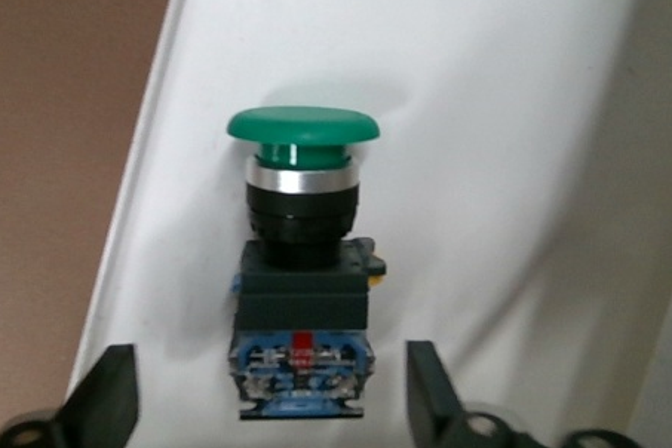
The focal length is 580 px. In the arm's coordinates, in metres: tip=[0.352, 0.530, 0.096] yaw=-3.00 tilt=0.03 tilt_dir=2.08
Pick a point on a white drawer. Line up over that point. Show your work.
White drawer: pixel (499, 17)
Spot straight below the gripper: (272, 339)
Error right in the image ≈ 0.089 m
Error up in the image ≈ 0.102 m
Image right, in the arm's axes = (cos(yaw), sin(yaw)) = (cos(-3.00), sin(-3.00)) = (-0.990, -0.141)
Image up, in the arm's axes = (-sin(yaw), cos(yaw)) = (0.141, -0.990)
Move = error right · image right + error up · image up = 0.089 · (-0.990, -0.141) + 0.102 · (0.141, -0.990) = (-0.074, -0.114) m
Target = tip + move = (0.352, 0.530) + (-0.074, -0.114) = (0.278, 0.416) m
Length of the move = √((-0.074)² + (-0.114)²) = 0.136 m
Already lined up (within 0.02 m)? 0.136 ≥ 0.02, so no
